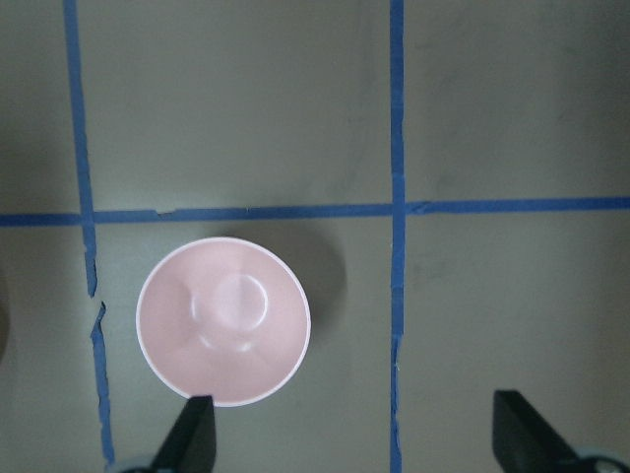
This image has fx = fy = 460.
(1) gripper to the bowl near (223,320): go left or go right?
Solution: left
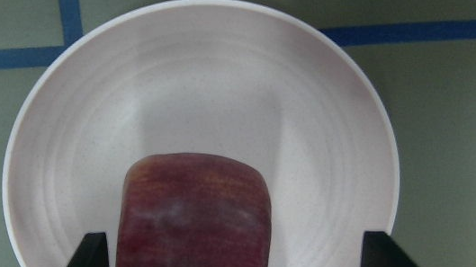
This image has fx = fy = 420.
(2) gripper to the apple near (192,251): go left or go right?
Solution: left
